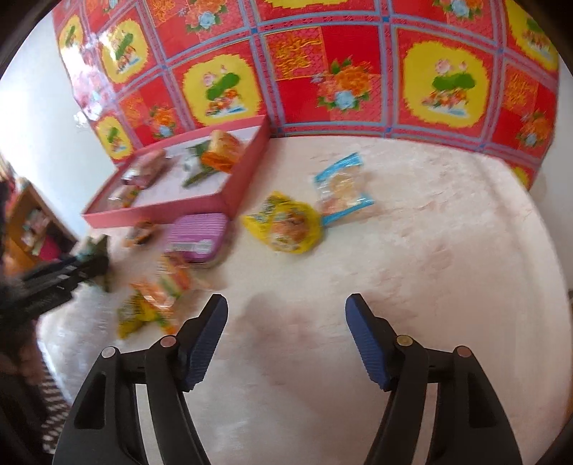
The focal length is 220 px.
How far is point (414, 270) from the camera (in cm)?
12.7
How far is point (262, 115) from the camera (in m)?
0.262
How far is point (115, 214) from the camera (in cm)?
20.2
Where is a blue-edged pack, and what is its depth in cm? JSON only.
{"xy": [339, 184], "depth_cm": 16.5}
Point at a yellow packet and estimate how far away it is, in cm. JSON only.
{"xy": [287, 225], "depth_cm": 14.8}
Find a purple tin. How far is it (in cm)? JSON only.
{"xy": [197, 236], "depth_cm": 16.0}
